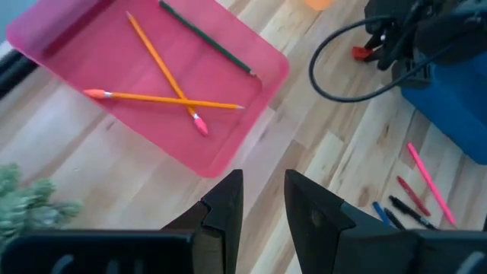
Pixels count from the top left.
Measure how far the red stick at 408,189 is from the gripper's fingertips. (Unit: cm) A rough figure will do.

41 centimeters

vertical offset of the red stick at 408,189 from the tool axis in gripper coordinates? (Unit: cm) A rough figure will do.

down by 17 centimeters

